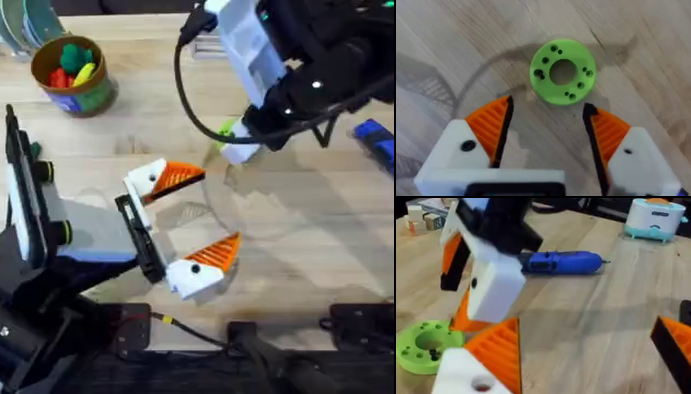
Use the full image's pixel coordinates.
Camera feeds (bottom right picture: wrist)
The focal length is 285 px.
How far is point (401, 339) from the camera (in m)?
0.371
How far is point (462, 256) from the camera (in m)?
0.324
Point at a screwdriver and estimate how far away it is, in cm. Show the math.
Position in the image: (560, 263)
Endpoints: (563, 251), (563, 274)
Span in the image = 274 − 251 = 23 px
Physical span ≈ 4.5 cm
Distance = focal length × physical span / span in the image = 285 × 4.5 / 23 = 55.8 cm
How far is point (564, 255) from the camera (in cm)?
56.2
